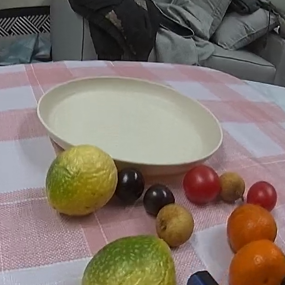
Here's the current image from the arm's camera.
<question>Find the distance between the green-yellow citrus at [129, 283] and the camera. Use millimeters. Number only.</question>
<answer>113</answer>
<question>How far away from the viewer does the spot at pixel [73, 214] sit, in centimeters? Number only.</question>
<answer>18.3</answer>
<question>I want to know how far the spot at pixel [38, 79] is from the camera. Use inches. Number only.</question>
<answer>16.2</answer>
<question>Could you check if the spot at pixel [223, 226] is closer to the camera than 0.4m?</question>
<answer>Yes.</answer>
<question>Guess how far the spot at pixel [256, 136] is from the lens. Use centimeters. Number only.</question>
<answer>37.3</answer>
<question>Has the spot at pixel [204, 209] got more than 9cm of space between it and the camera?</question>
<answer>Yes.</answer>
